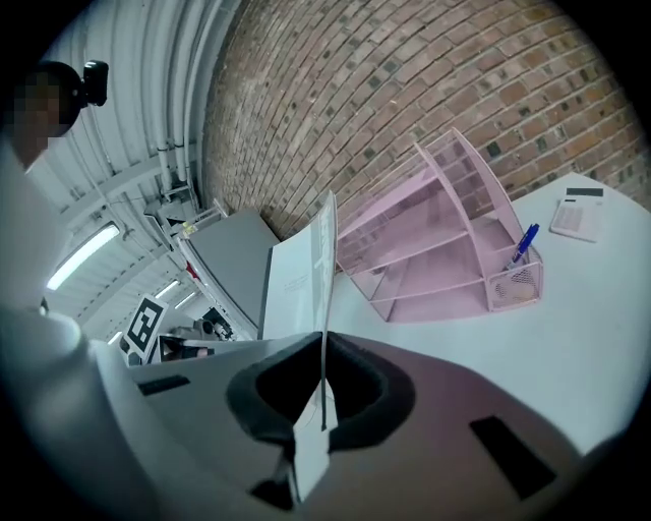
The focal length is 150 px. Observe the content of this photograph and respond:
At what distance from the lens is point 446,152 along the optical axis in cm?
34.8

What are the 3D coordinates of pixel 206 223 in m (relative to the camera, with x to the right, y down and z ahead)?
(-1.165, -0.343, 1.294)

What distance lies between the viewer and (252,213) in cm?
100.3

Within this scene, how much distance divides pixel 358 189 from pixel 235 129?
0.953 m

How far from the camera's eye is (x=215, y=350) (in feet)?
0.343

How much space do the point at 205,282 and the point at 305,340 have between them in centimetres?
89.5

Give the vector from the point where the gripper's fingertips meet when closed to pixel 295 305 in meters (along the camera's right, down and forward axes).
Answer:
(-0.022, -0.005, 0.041)

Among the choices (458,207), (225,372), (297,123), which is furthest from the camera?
(297,123)

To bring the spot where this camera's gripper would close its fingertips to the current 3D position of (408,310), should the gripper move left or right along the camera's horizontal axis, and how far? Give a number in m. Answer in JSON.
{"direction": "right", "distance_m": 0.203}

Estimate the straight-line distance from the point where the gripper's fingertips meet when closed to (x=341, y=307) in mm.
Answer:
500

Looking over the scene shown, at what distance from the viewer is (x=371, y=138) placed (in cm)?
46.1

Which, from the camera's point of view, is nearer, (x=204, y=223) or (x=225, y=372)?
(x=225, y=372)

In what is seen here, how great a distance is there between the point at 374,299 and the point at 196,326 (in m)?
0.314

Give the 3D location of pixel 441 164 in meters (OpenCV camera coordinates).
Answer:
(0.378, -0.301, 0.377)

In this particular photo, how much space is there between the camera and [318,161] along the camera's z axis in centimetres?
62.7

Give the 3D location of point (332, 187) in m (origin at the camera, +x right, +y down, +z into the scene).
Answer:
(0.036, -0.324, 0.672)

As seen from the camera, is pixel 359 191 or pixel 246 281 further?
pixel 246 281

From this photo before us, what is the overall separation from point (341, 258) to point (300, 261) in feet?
0.522

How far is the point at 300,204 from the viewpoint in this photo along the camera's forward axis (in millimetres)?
840

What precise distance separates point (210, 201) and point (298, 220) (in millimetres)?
1633

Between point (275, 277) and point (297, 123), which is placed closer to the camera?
point (275, 277)

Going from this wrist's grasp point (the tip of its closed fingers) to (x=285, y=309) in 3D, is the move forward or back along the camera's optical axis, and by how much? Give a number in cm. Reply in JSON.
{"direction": "forward", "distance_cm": 4.6}

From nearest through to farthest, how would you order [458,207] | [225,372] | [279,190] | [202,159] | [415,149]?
[225,372], [458,207], [415,149], [279,190], [202,159]

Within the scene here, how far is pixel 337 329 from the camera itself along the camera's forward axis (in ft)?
1.565

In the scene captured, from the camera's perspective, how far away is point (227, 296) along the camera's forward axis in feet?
2.464

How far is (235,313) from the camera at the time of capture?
0.750 meters

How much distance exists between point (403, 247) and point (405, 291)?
0.281ft
